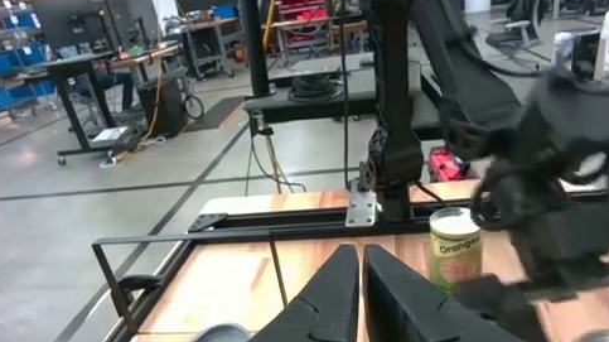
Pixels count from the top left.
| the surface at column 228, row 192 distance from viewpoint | 2.9 m |
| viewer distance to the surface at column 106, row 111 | 4.3 m |
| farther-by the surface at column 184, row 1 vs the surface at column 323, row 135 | 1.6 m |
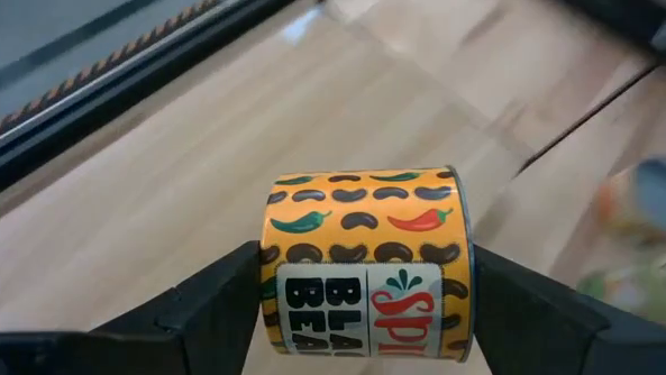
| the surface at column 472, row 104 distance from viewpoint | 0.3 m |
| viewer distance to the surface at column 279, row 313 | 0.1 m |
